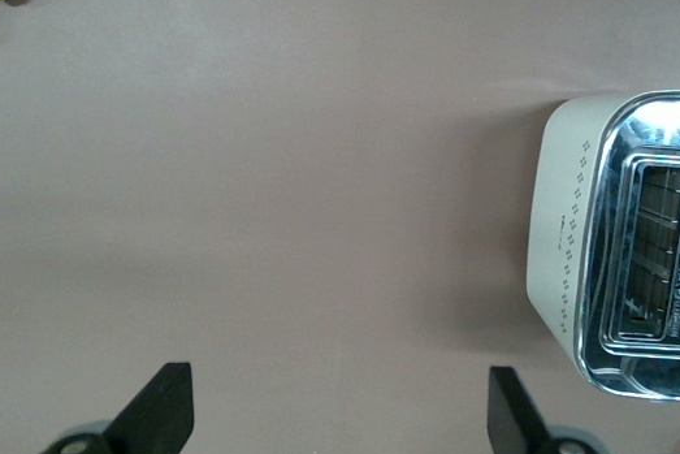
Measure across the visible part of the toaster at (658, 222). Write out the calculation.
Actual size ≈ 24.8 cm
Endpoints: (642, 396), (671, 91)
Size in pixels = sqrt((671 - 642)^2 + (396 - 91)^2) = 306 px
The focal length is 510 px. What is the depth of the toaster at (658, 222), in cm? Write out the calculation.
Distance = focal length * actual size / size in pixels = 510 * 24.8 / 306 = 41.3 cm
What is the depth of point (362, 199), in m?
0.570
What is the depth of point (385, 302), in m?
0.588
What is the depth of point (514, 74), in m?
0.544
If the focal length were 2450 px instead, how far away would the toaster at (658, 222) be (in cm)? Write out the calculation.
Distance = focal length * actual size / size in pixels = 2450 * 24.8 / 306 = 198.6 cm
